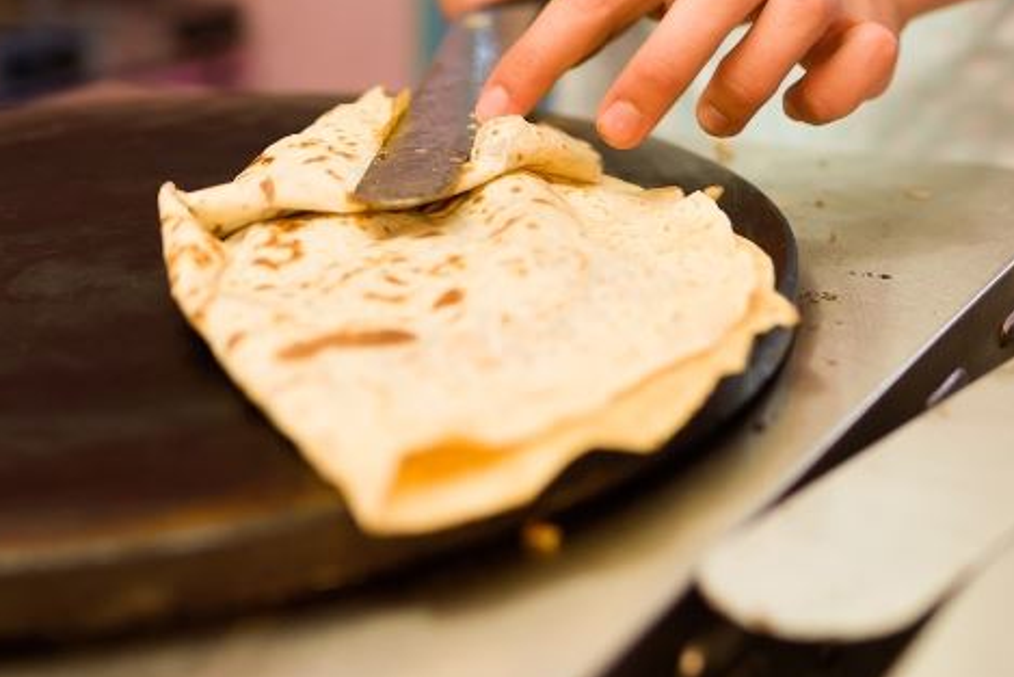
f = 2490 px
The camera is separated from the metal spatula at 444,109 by 45.1 inches.
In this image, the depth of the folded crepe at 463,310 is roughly 38.5 inches.
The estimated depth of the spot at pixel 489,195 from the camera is 42.1 inches.
